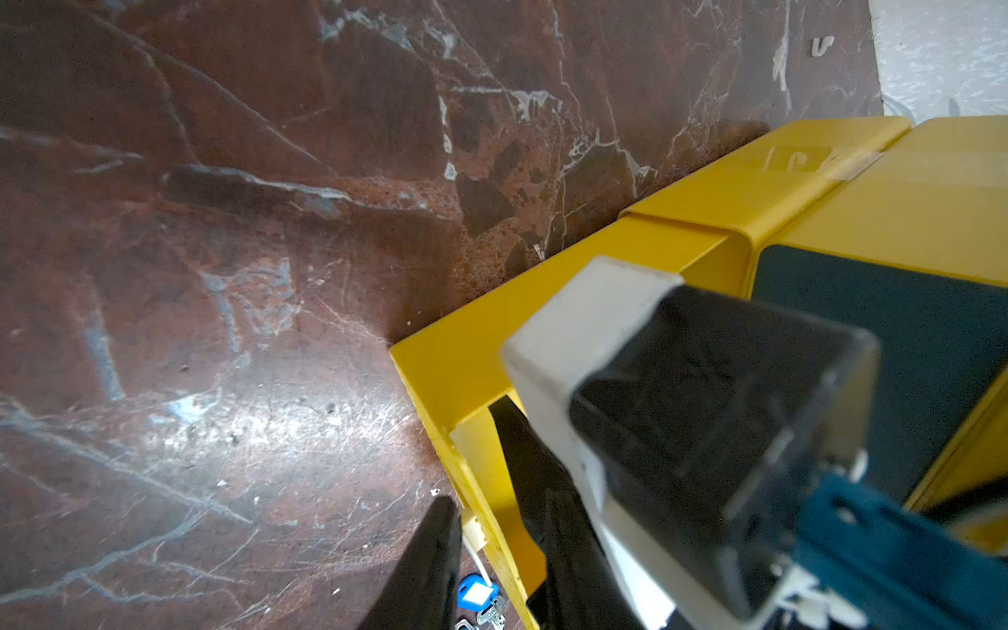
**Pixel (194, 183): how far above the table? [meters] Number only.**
0.000

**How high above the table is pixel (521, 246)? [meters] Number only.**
0.000

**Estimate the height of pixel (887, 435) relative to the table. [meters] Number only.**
0.136

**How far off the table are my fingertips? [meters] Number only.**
0.084

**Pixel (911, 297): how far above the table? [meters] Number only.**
0.125

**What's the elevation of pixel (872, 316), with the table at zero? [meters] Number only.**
0.118

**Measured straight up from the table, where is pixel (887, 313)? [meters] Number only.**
0.122

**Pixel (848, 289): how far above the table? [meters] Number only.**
0.110

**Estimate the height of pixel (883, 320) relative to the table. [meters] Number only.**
0.122

